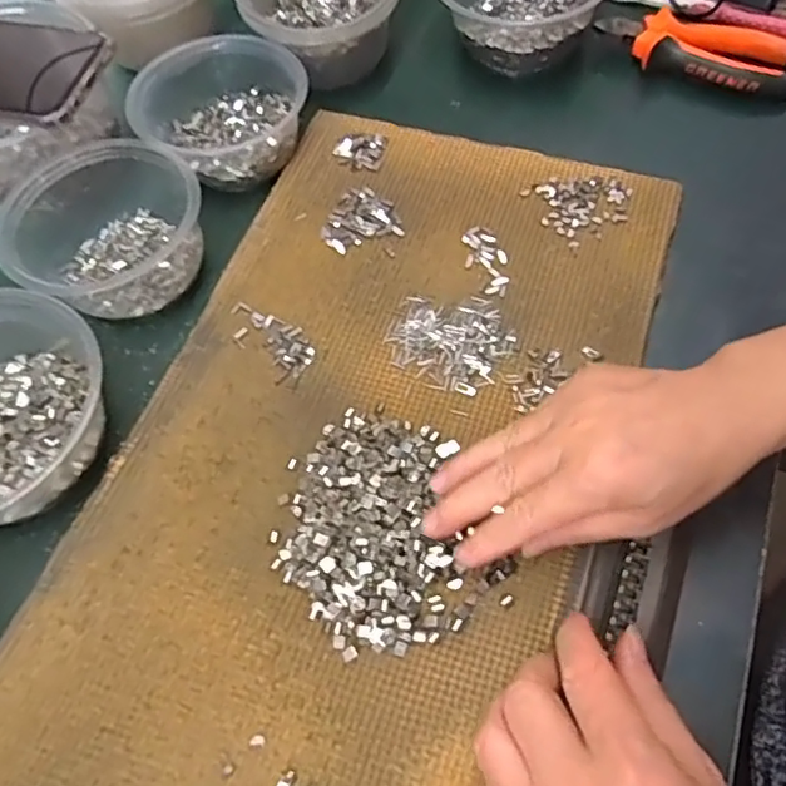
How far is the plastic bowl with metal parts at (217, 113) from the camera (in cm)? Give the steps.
Opposite edges: (124, 107), (304, 105)
True size ≈ 12.5 cm
Size in the image = sqrt((304 - 124)^2 + (107 - 105)^2) = 180 px
Focal length ≈ 710 px
Distance from the camera = focal length * true size / size in the image = 710 * 12.5 / 180 = 49.3 cm
